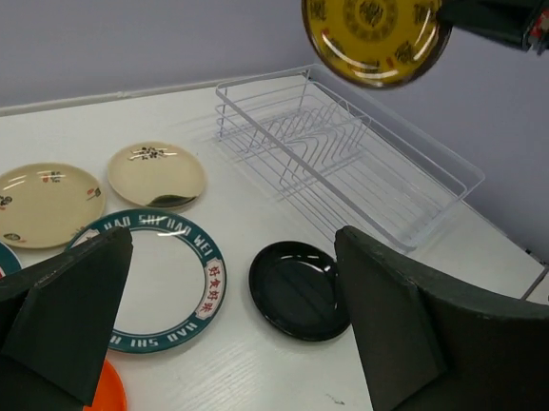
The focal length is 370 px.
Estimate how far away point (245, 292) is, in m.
0.482
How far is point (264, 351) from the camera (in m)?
0.432
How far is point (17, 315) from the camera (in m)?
0.075
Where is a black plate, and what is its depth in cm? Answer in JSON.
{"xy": [296, 291], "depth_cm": 49.6}
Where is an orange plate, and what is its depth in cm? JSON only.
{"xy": [109, 389], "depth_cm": 35.5}
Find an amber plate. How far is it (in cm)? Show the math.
Location: (370, 6)
Edges: (303, 21), (435, 21)
Size in the image = 435 - 303 = 132 px
Real size: about 11.8 cm
Depth = focal length * real size / size in the image = 370 * 11.8 / 132 = 33.1 cm
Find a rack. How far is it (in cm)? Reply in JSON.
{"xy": [346, 161], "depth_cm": 76.4}
